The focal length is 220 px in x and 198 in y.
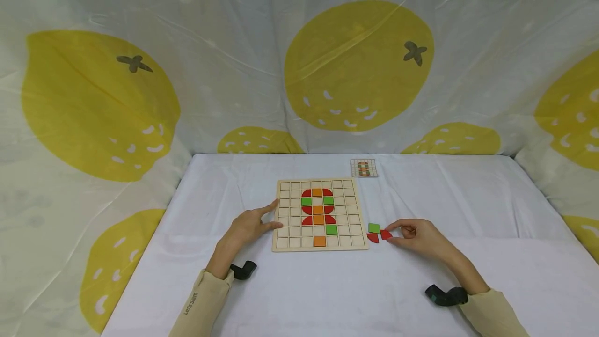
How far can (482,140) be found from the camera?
63.9cm

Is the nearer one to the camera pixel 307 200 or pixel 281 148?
pixel 307 200

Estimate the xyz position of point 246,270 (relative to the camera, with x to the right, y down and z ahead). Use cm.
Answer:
(-12.5, 23.7, 46.3)

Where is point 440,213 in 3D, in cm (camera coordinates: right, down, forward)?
(34.2, 12.5, 56.1)

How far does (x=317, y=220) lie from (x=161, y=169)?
0.44 meters

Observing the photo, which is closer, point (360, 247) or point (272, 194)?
point (360, 247)

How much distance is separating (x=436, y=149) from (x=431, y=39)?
371 mm

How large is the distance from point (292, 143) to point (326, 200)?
228mm

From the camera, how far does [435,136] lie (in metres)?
0.64

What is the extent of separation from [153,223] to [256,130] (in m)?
0.38

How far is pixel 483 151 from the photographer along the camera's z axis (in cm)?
67.9

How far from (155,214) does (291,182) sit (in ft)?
1.19

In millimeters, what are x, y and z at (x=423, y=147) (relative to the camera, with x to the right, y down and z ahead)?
(365, -72, 686)

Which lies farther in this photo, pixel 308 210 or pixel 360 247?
pixel 308 210

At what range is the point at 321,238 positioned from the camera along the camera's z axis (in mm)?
527

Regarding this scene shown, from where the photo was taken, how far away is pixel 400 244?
0.49 meters

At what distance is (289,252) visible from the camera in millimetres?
508

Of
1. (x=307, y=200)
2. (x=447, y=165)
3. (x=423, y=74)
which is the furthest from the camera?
(x=447, y=165)

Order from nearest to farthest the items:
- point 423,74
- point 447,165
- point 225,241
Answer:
point 225,241, point 423,74, point 447,165

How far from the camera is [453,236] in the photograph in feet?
1.71

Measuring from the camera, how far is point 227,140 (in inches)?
27.04

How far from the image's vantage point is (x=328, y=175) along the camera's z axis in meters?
0.65

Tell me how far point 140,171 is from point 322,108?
47.8cm
